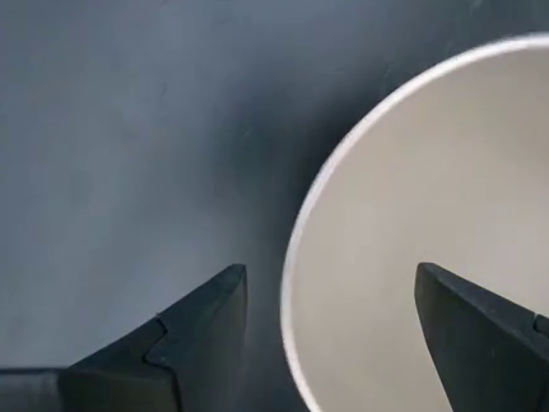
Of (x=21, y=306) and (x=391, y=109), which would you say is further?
(x=21, y=306)

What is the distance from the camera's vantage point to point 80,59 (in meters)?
0.18

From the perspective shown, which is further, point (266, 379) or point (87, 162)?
point (266, 379)

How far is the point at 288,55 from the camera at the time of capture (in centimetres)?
18.0

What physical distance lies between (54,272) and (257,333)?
0.335 feet

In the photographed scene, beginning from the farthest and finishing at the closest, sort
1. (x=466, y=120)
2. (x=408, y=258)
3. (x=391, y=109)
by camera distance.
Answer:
(x=408, y=258) > (x=466, y=120) > (x=391, y=109)

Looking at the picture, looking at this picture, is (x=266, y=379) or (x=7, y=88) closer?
(x=7, y=88)

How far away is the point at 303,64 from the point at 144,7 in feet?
0.23

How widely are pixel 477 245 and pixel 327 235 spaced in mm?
76

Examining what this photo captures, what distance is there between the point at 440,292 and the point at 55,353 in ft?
0.66

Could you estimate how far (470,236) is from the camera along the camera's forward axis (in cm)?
17.9

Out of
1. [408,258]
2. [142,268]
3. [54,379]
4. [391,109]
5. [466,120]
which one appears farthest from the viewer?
[142,268]

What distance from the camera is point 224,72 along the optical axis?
0.18m

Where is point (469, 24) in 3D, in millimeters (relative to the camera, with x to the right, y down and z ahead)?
(87, -80, 178)

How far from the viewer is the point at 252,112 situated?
18.5cm

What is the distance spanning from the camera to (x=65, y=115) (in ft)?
0.60

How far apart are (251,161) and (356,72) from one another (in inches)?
2.41

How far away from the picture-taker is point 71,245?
0.647 feet

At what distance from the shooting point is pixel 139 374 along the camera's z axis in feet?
0.18

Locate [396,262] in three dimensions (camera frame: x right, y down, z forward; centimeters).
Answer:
(5.4, 2.5, 17.8)

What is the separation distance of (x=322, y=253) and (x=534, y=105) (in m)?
0.09

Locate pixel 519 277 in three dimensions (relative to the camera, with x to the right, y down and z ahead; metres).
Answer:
(0.111, 0.032, 0.179)

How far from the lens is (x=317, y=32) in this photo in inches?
7.02
